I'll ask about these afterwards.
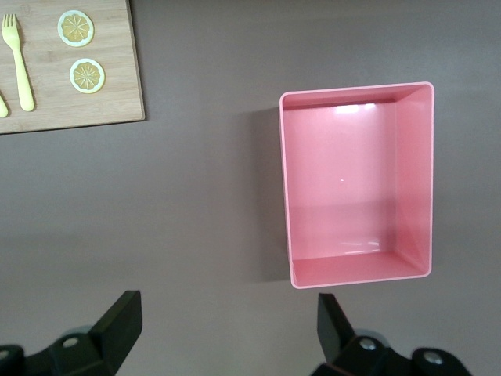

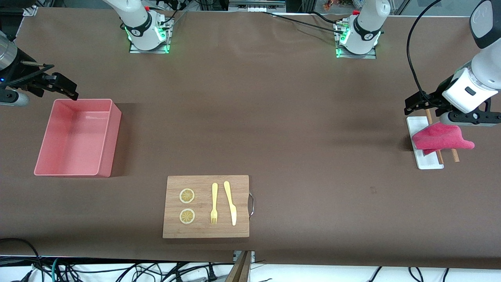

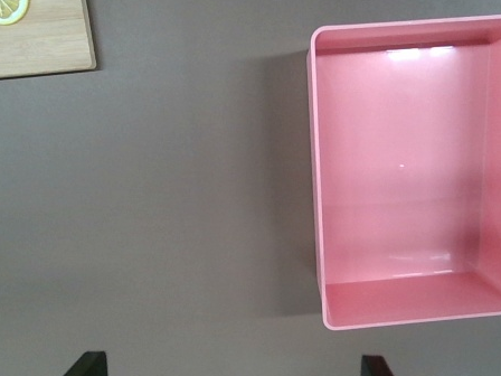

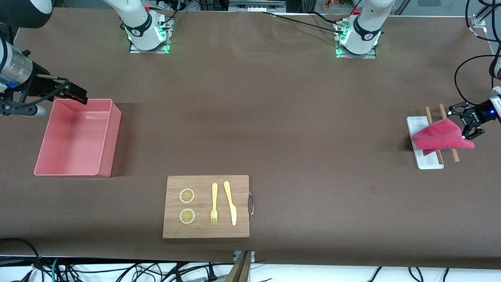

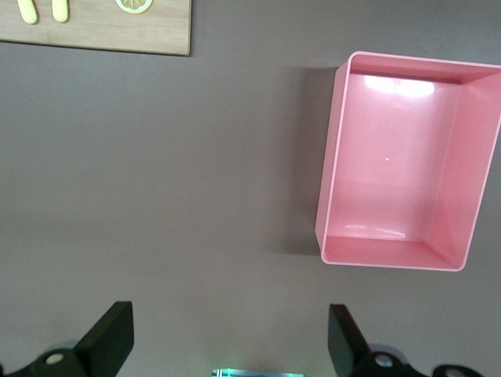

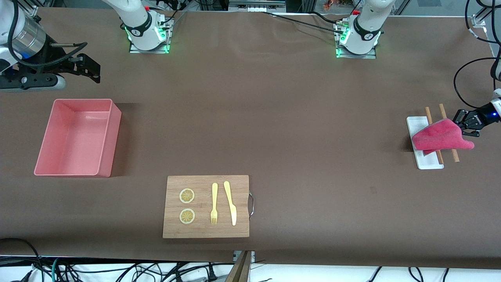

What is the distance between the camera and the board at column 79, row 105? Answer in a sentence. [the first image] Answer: Relative to the camera, the board at column 79, row 105 sits at a depth of 21.2 inches.
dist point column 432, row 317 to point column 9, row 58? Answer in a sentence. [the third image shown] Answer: From point column 432, row 317 to point column 9, row 58 it is 22.1 inches.
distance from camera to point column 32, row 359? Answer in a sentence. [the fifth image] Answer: Along the camera's viewing axis, point column 32, row 359 is 27.1 inches out.
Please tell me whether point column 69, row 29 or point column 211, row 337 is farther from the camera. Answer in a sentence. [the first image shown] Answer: Seen from the camera, of point column 69, row 29 and point column 211, row 337 the further one is point column 211, row 337.
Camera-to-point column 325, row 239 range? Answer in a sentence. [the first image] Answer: From the lens, point column 325, row 239 is about 23.7 inches away.
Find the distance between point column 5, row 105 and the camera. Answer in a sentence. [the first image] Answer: The picture puts point column 5, row 105 at a depth of 20.9 inches.
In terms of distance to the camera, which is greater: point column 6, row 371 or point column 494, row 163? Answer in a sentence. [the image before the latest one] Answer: Between point column 6, row 371 and point column 494, row 163, the more distant from the lens is point column 6, row 371.
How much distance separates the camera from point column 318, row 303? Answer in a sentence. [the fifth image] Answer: The range from the camera to point column 318, row 303 is 26.2 inches.
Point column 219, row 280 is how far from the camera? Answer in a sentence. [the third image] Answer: As far as I can tell, point column 219, row 280 is 22.5 inches from the camera.
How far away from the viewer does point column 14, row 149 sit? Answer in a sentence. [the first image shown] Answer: The distance between the lens and point column 14, row 149 is 22.1 inches.
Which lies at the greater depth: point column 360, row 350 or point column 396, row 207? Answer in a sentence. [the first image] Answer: Of point column 360, row 350 and point column 396, row 207, the one with the larger depth is point column 396, row 207.
